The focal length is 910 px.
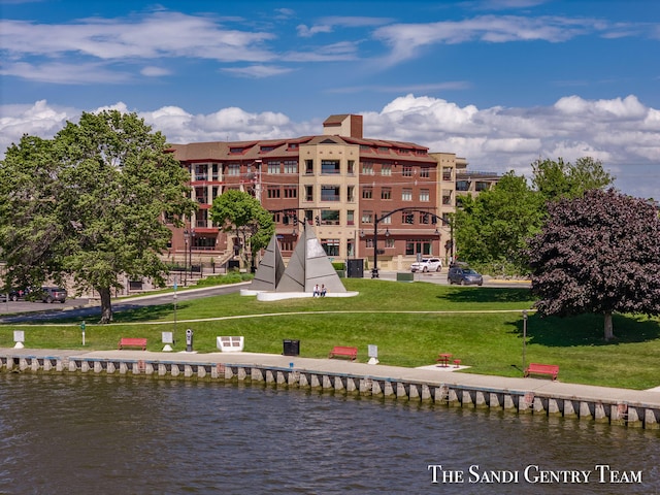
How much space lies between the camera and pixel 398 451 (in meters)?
38.3

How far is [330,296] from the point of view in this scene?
75.5 metres

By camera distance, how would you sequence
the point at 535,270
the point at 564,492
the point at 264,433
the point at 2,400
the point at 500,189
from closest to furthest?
the point at 564,492, the point at 264,433, the point at 2,400, the point at 535,270, the point at 500,189

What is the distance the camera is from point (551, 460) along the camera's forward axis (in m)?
37.1

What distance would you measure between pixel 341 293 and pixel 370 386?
28.2m

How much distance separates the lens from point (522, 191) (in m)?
75.6

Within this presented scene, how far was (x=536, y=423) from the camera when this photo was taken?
42.2 m

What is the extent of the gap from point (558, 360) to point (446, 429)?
12.4 m

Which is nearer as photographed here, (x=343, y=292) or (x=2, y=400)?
(x=2, y=400)

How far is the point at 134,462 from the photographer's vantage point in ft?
122

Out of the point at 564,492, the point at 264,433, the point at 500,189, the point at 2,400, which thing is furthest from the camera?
the point at 500,189

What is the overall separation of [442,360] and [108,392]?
1867 centimetres

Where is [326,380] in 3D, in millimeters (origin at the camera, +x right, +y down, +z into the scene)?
(-196, 7204, 49500)

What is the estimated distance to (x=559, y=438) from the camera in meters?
40.0

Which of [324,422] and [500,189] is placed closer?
[324,422]

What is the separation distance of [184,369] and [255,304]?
19781 mm

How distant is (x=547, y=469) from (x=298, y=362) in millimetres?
19903

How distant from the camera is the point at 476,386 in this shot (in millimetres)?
45031

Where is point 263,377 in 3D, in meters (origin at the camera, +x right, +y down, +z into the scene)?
(-3.79, 7.42, 51.81)

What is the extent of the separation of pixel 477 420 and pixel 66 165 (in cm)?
3908

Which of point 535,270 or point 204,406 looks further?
point 535,270

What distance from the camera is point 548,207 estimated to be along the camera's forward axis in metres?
60.5

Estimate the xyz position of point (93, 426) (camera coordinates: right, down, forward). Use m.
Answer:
(-11.10, 8.39, 42.72)
